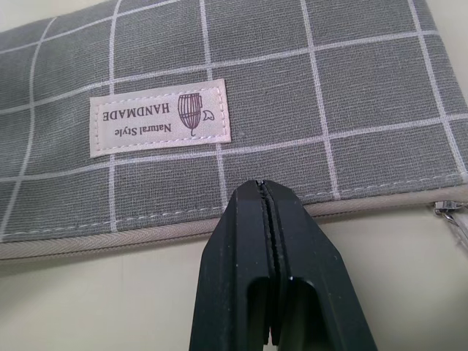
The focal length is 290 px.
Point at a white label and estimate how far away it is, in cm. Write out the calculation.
Pixel: (159, 118)
Edges: (89, 125), (228, 110)
Span in the image = √((228 - 89)² + (125 - 110)²) = 140 px
Physical span ≈ 5.6 cm
Depth = focal length × physical span / span in the image = 290 × 5.6 / 140 = 11.6 cm
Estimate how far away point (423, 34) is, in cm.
10.6
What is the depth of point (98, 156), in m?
0.11
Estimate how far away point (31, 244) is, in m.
0.11
